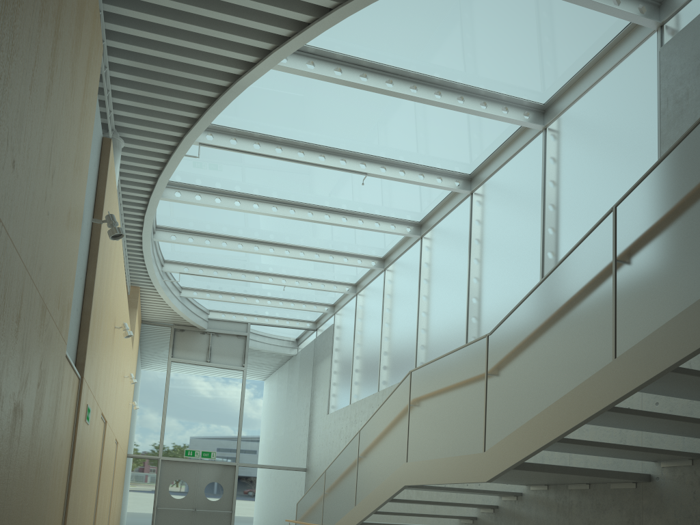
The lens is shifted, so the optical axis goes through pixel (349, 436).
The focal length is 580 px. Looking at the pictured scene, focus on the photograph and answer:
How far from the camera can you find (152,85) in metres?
6.02

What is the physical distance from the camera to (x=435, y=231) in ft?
32.2

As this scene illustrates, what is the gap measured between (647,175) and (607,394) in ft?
4.24

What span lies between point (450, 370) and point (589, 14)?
3738 mm

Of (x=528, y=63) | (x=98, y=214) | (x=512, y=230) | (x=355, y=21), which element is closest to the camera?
(x=98, y=214)

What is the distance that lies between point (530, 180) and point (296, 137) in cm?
309

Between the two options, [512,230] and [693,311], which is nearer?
[693,311]

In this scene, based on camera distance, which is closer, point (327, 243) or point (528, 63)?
point (528, 63)

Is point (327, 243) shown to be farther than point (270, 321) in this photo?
No

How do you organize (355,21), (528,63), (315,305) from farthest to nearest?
(315,305)
(528,63)
(355,21)

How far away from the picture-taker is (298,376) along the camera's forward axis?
1644cm

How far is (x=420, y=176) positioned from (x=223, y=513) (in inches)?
394

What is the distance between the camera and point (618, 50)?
598cm

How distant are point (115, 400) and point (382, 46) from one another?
19.0 feet

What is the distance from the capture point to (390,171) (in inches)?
327

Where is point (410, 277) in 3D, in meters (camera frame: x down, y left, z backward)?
(-2.90, -1.11, -10.63)

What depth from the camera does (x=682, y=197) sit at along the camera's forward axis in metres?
3.15

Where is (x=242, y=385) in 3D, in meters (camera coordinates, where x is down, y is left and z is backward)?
(-1.38, 2.94, -15.87)

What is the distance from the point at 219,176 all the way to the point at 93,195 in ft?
14.4

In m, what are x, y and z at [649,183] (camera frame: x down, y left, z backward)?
(-1.47, -1.74, -3.39)

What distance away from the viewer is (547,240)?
685cm

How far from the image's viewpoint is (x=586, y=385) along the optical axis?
12.1 ft

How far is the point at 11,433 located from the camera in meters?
2.46
